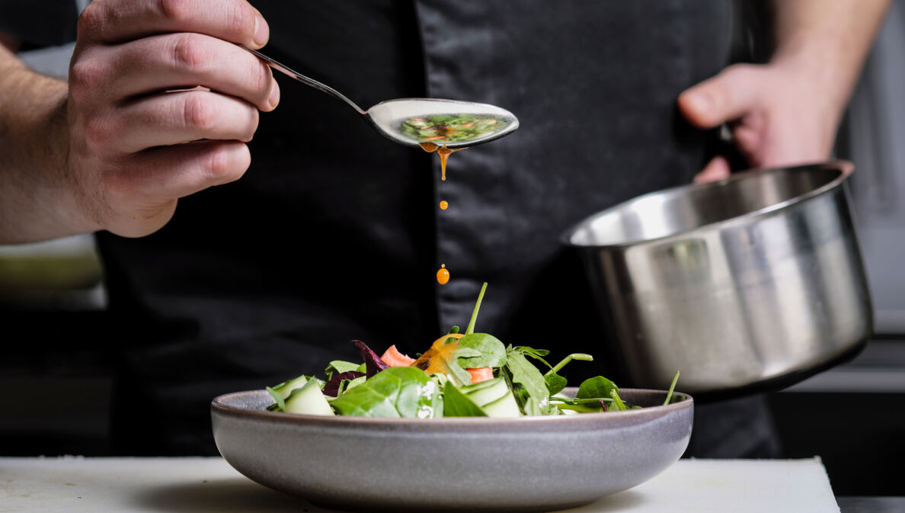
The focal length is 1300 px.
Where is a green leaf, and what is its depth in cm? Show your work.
Pixel: (393, 395)
Endpoints: (332, 401), (439, 392)
Span in the image = sqrt((439 - 332)^2 + (401 - 392)^2) = 107 px
True span: about 4.5 cm
Depth = focal length * true span / span in the image = 1300 * 4.5 / 107 = 54.7 cm
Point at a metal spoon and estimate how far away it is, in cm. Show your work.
Pixel: (421, 114)
Endpoints: (241, 46), (513, 130)
Span in the image = sqrt((513 - 241)^2 + (130 - 46)^2) = 285 px
True span: about 14.9 cm
Depth = focal length * true span / span in the image = 1300 * 14.9 / 285 = 68.0 cm
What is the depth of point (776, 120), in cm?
89.8
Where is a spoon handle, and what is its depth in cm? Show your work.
Pixel: (303, 78)
Endpoints: (238, 46), (366, 110)
Span in the image = sqrt((366 - 238)^2 + (110 - 46)^2) = 143 px
True span: about 6.9 cm
Depth = focal length * true span / span in the image = 1300 * 6.9 / 143 = 62.7 cm
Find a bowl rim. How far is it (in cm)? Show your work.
Pixel: (450, 423)
Endpoints: (215, 412), (692, 405)
Span in the image = sqrt((692 - 215)^2 + (412 - 405)^2) = 477 px
True span: about 19.5 cm
Depth = focal length * true span / span in the image = 1300 * 19.5 / 477 = 53.1 cm
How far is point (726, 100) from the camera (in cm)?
88.3
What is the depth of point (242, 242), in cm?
85.8
